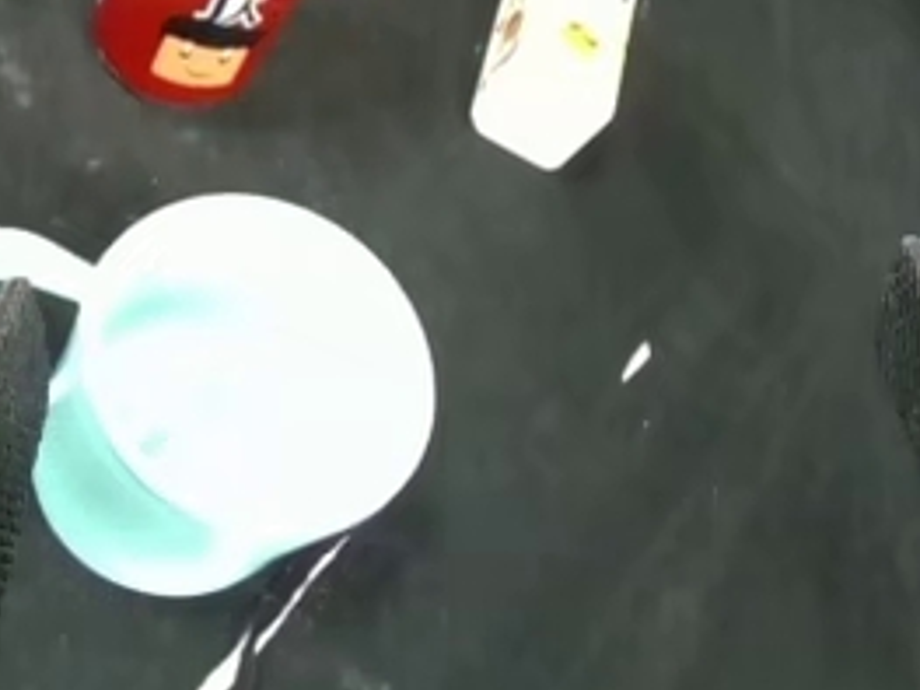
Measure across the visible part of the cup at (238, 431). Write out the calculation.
Actual span ≈ 7.6 cm
Endpoints: (140, 221), (294, 551)
Span in pixels = √((294 - 140)² + (551 - 221)²) = 364 px
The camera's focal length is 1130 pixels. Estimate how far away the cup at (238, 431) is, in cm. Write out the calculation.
Distance from the camera = focal length · actual span / span in pixels = 1130 · 7.6 / 364 = 23.6 cm
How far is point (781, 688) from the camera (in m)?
0.388
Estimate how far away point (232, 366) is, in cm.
23.8
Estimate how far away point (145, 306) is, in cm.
23.4
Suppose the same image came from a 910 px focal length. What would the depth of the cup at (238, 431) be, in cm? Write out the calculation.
Distance from the camera = focal length · actual span / span in pixels = 910 · 7.6 / 364 = 19.0 cm
